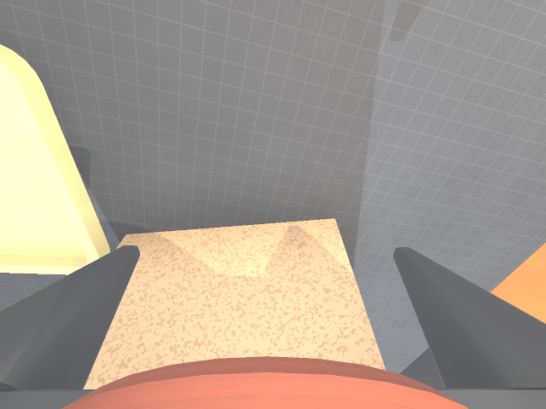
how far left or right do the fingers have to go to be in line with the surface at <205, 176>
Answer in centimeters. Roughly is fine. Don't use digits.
Three centimetres left
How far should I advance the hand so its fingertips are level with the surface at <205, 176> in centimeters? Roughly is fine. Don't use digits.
Six centimetres
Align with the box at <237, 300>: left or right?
Left
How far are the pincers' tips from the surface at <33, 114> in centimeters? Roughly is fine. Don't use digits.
Twelve centimetres
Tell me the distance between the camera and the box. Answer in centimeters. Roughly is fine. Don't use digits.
Twelve centimetres
